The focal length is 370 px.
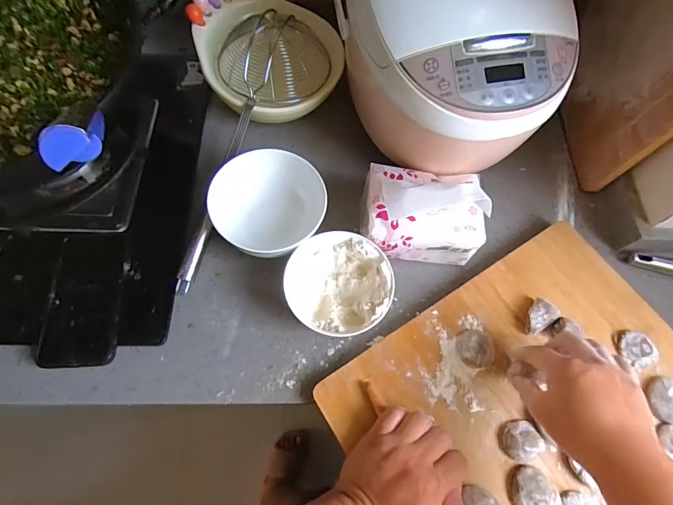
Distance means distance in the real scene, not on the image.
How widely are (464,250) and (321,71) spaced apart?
1.020 feet

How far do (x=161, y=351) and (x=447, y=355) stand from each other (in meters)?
0.315

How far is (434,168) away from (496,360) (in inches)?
9.05

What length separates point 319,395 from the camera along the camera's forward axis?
380 millimetres

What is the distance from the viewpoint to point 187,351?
1.361ft

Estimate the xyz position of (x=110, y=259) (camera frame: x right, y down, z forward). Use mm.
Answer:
(-264, 9, 433)

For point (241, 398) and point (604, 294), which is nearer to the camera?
point (241, 398)

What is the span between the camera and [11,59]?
0.402 metres

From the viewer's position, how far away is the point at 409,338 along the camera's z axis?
40.8 centimetres

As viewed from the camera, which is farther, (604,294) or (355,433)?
(604,294)

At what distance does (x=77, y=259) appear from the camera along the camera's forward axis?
0.432 meters

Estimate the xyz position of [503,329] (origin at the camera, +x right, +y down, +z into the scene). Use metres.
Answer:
(0.186, 0.085, 0.417)

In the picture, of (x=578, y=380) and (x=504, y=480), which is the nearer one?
(x=578, y=380)

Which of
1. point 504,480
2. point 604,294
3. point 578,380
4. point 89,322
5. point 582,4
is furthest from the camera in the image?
point 582,4

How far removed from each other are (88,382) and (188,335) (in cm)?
11.1

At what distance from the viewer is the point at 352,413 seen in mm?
373

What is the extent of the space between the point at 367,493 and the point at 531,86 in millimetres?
399

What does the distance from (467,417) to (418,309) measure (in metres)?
0.124

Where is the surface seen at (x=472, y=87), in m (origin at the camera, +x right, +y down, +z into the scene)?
(0.128, -0.155, 0.356)

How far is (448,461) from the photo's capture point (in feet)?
1.071

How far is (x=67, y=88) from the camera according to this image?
15.58 inches

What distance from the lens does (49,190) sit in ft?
1.494

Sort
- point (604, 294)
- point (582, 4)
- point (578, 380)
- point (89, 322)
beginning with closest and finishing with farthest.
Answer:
point (578, 380)
point (89, 322)
point (604, 294)
point (582, 4)
